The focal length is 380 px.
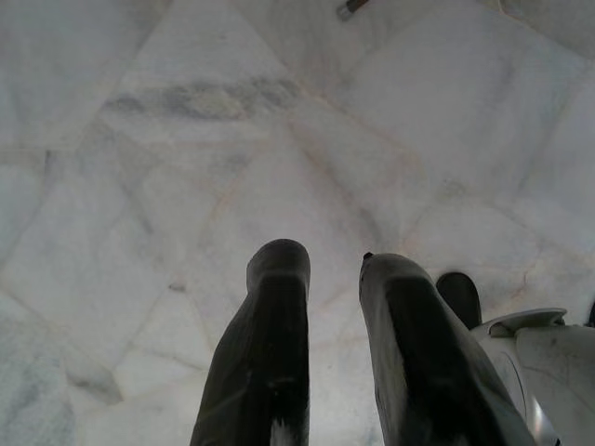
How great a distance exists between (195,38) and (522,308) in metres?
0.733

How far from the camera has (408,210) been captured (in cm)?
62.7

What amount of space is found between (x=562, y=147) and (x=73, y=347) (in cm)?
92.4

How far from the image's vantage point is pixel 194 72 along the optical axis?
696mm

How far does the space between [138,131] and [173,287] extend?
0.299 metres

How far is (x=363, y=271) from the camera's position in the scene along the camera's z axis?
10.9cm

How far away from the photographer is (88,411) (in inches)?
27.48

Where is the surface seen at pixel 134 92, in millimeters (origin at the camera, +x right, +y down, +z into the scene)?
(-315, -247, 717)

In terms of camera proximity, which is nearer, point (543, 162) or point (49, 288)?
point (543, 162)

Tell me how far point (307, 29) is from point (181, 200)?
379 millimetres

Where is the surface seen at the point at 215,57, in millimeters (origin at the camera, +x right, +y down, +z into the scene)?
(-155, -302, 691)

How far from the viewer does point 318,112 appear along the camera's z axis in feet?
2.159

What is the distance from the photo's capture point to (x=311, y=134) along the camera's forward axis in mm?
658

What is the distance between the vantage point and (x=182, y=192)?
691mm

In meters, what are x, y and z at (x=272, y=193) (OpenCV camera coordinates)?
(-0.048, -0.050, 0.664)

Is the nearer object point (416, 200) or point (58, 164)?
point (416, 200)

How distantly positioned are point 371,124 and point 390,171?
0.087 meters

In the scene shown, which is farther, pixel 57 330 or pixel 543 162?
pixel 57 330

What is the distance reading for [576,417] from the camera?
0.217 meters

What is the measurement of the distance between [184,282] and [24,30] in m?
0.652

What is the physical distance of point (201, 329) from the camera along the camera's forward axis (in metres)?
0.676
